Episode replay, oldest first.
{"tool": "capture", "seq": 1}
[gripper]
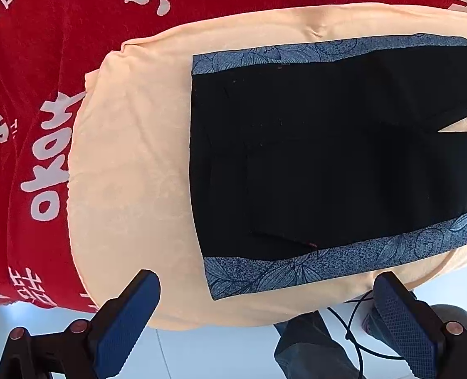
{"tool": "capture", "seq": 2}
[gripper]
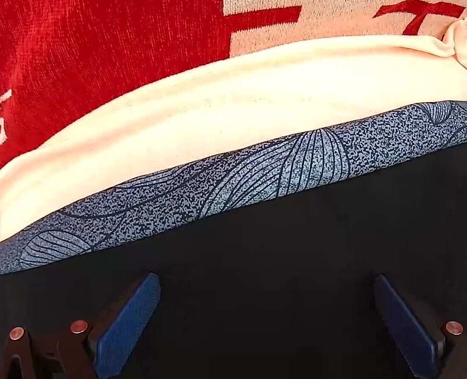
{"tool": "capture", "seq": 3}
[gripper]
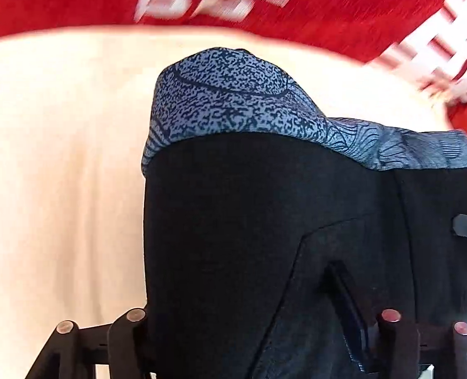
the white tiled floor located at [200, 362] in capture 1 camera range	0.800 m
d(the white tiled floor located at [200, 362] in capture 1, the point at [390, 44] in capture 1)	1.103 m
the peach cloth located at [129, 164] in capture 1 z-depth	0.391 m
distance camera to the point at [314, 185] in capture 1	0.309 m
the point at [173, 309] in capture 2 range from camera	0.118 m
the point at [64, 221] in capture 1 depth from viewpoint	0.404 m
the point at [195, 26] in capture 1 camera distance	0.428 m
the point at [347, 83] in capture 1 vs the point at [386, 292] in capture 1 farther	the point at [347, 83] in capture 1
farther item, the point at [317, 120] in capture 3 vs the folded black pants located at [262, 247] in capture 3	the point at [317, 120] in capture 3
